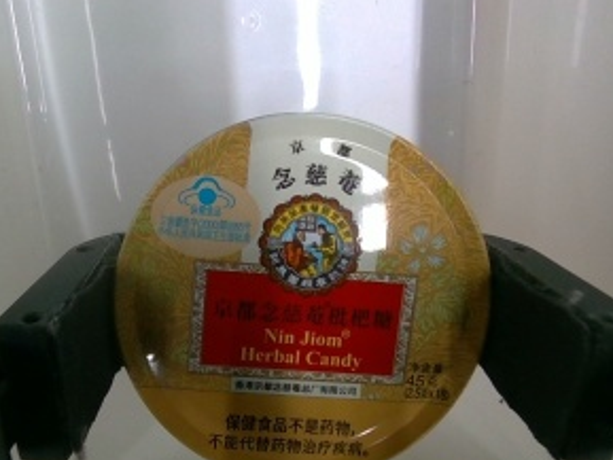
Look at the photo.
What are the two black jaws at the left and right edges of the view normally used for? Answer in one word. Gripping
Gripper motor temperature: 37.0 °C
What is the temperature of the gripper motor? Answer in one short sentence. The gripper motor temperature is 37.0 °C.
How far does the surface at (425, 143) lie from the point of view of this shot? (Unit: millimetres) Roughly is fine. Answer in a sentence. It's roughly 170 millimetres from the lens.
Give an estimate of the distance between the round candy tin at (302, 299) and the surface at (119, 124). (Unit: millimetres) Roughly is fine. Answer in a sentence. They're about 108 millimetres apart.
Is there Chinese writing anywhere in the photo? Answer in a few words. Yes, there is.
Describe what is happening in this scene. A round, mostly gold tin with a red label reading "Nin Jiom Herbal Candy" is positioned between two dark gripper fingers. Behind it is a pale, shiny surface with bright reflections.
